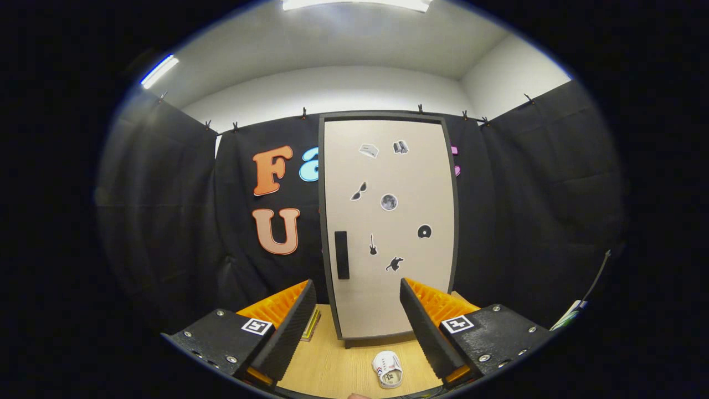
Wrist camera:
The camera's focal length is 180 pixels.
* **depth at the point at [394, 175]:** 45.3 cm
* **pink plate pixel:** pink plate not found
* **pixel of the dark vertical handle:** [342, 255]
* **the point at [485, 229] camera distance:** 94.8 cm
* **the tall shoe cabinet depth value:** 44.9 cm
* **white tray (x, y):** can't see any white tray
